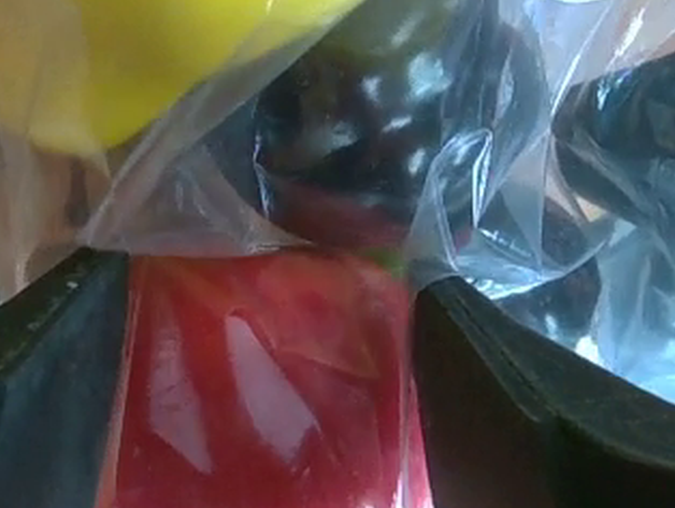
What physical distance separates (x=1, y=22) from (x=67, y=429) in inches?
2.10

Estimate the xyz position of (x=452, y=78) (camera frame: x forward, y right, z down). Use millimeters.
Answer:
(130, 18, -27)

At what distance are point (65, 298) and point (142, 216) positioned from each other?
1.8 centimetres

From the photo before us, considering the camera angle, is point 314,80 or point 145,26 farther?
point 314,80

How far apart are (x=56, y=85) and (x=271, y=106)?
3.1cm

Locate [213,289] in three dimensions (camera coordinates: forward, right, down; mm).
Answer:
(125, -18, 5)

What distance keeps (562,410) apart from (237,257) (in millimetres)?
59

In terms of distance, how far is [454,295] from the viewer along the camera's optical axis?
12.2 cm

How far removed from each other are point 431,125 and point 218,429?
0.055 m

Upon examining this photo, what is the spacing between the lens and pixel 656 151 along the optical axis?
0.661 ft

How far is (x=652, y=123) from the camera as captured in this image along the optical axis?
0.661 ft

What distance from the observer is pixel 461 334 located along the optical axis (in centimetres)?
10.9

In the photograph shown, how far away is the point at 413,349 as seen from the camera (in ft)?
0.456

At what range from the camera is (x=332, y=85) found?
12.0 cm

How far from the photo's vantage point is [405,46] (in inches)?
4.81

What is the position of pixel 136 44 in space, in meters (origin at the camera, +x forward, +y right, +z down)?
(0.097, -0.024, -0.025)

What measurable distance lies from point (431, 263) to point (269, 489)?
4.4cm

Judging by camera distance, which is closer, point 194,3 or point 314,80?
point 194,3

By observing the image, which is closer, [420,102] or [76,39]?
[76,39]

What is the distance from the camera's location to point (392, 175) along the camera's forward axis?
129 mm

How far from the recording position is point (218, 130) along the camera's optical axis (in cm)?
11.9
